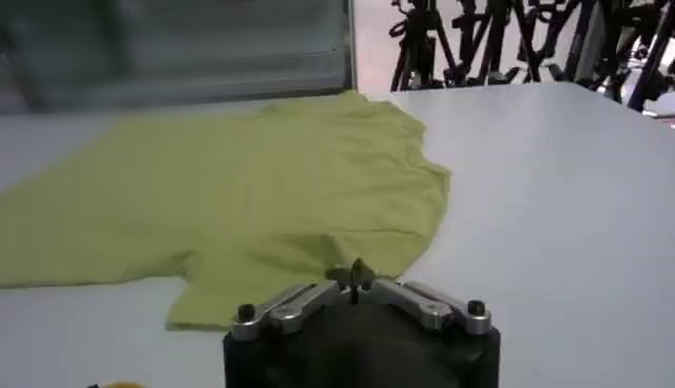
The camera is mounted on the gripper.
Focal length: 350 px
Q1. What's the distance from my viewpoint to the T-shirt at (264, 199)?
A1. 36.4 centimetres

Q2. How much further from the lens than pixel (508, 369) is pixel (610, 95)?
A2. 91.6 centimetres

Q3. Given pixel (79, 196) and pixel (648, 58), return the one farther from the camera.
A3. pixel (648, 58)

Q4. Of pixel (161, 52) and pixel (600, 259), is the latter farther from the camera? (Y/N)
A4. N

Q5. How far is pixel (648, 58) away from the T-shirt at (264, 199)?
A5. 142.3 centimetres

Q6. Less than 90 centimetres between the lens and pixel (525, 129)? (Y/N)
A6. Y

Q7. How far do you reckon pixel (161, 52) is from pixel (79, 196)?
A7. 124.9 centimetres

